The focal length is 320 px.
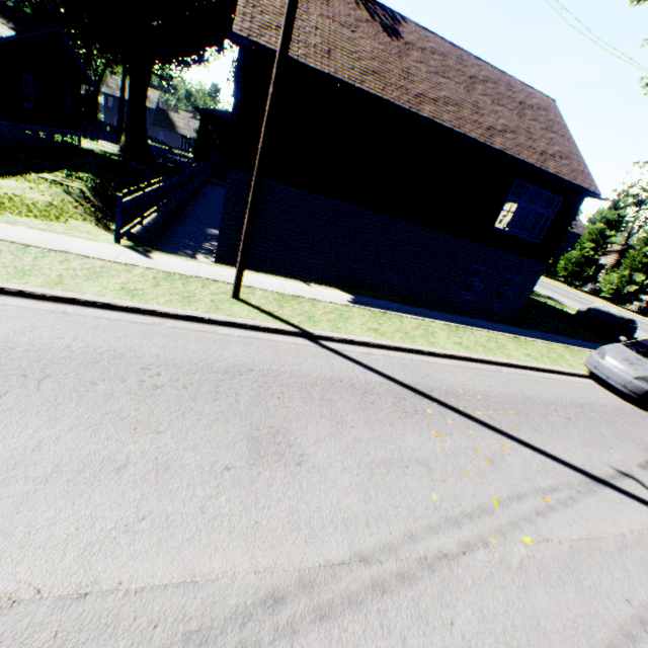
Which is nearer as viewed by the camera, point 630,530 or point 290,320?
point 630,530

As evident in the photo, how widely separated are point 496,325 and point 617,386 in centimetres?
391

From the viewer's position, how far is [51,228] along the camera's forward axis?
826cm

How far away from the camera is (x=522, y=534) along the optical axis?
150 inches

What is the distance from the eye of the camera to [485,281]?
15508mm

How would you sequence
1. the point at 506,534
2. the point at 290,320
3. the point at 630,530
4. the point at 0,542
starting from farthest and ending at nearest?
the point at 290,320 → the point at 630,530 → the point at 506,534 → the point at 0,542

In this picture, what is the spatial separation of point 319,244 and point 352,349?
6863 mm

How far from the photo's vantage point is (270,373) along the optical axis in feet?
17.4

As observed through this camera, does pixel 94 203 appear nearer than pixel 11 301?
No

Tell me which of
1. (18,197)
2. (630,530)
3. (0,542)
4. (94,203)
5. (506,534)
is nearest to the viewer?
(0,542)

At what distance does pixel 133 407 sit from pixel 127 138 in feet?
119

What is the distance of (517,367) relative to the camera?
352 inches

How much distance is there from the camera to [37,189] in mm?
11414

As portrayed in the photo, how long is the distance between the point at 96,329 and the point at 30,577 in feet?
11.7

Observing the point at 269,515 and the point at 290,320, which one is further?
the point at 290,320

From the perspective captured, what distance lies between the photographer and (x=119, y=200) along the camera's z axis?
7988mm

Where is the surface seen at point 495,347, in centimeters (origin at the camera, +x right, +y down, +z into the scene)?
(509, 71, 962)

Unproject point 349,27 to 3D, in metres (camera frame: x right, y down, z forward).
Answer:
(0.95, -10.87, 11.89)

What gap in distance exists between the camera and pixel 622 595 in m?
3.44

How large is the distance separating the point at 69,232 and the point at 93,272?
3116mm

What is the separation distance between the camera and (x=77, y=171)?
15961 millimetres

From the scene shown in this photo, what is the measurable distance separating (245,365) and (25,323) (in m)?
3.15

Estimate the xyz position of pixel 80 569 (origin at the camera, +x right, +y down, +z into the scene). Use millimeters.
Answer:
(-1773, 1788, 2359)
